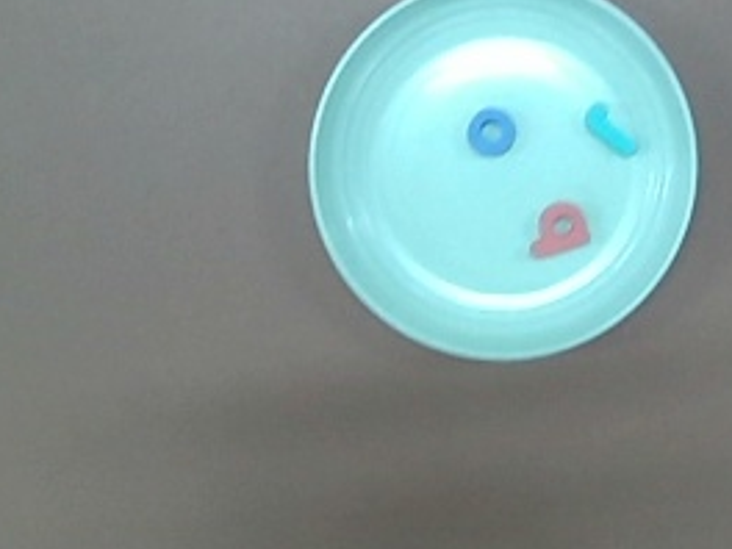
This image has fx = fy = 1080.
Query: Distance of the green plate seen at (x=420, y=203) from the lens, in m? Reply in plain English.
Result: Close to 0.565 meters.
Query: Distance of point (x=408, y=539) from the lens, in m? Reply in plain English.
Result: Close to 0.601 meters.
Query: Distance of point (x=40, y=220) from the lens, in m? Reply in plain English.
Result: Close to 0.596 meters.
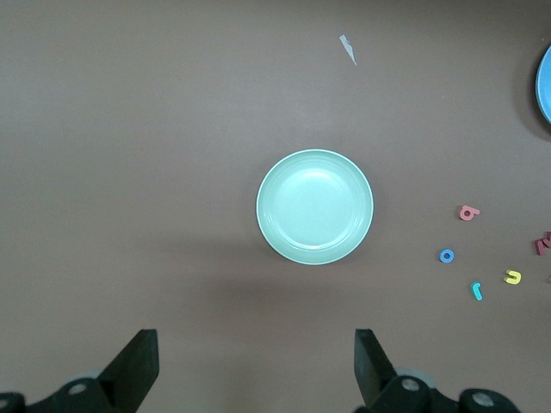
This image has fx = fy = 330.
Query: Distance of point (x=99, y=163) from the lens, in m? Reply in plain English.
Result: Close to 0.584 meters.
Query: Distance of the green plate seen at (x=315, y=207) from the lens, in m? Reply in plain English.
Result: Close to 0.585 meters.
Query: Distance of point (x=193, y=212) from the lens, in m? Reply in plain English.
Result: Close to 0.593 meters.
